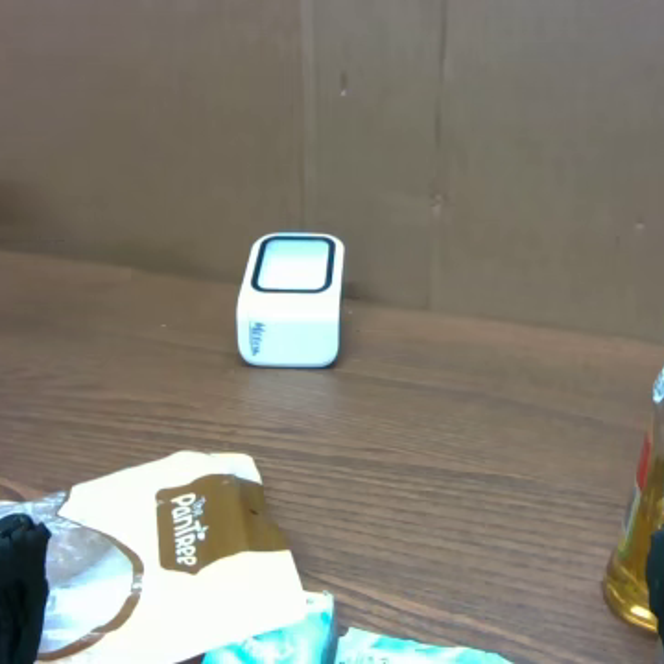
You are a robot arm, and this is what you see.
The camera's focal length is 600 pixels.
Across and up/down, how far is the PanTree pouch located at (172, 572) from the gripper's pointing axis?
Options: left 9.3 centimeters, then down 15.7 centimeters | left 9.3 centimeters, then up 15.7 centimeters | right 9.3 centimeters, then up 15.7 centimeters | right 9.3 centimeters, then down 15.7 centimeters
left 9.3 centimeters, then down 15.7 centimeters
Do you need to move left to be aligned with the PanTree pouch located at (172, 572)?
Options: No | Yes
Yes
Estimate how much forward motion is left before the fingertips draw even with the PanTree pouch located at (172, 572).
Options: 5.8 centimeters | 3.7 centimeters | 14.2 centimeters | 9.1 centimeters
14.2 centimeters
